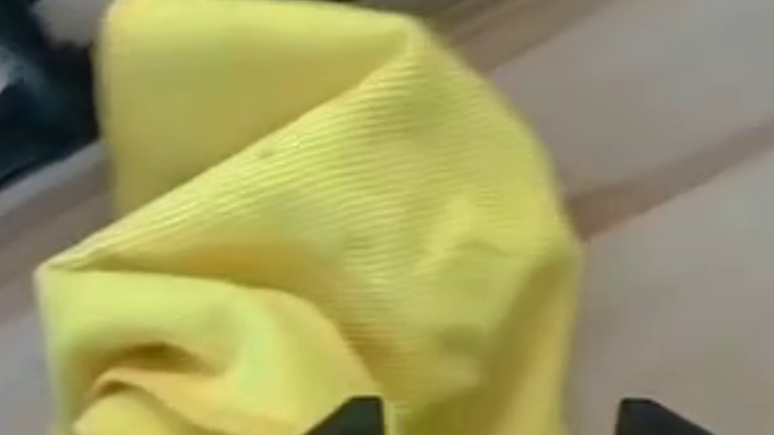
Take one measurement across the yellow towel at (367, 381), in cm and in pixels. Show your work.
Actual size ≈ 13.4 cm
Edges: (52, 365), (560, 392)
Size in pixels = √((560 − 52)² + (392 − 365)²) = 509 px
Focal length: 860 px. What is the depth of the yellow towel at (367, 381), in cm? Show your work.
Distance = focal length × actual size ÷ size in pixels = 860 × 13.4 ÷ 509 = 22.6 cm
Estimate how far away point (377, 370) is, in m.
0.213
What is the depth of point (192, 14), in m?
0.218
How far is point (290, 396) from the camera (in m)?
0.194
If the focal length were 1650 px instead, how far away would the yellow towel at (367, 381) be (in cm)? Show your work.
Distance = focal length × actual size ÷ size in pixels = 1650 × 13.4 ÷ 509 = 43.4 cm
